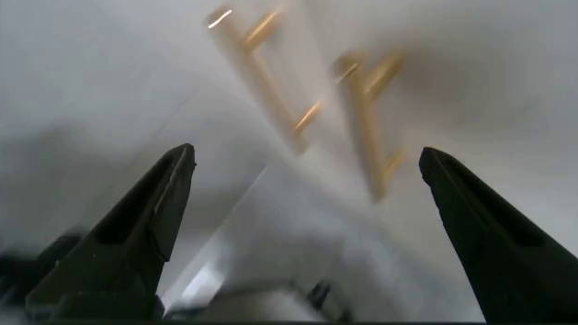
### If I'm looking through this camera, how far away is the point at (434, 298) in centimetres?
Approximately 75.2 cm.

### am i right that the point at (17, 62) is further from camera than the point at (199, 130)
No.

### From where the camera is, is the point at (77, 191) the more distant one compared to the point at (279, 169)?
No.

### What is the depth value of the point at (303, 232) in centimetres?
Approximately 93.7 cm.

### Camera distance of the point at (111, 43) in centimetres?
Approximately 53.0 cm.

